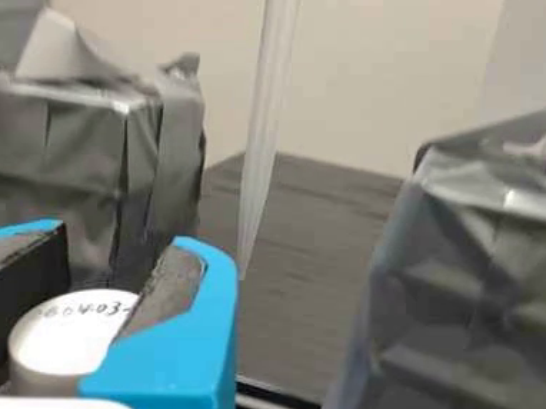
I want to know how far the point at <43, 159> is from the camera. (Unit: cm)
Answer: 28.4 cm
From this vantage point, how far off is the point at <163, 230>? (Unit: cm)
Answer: 32.6 cm
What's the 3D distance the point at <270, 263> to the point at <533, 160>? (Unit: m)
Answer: 0.199 m
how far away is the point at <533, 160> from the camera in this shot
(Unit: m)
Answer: 0.280 m
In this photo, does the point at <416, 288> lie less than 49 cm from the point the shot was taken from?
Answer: yes
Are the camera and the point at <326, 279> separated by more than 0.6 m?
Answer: no
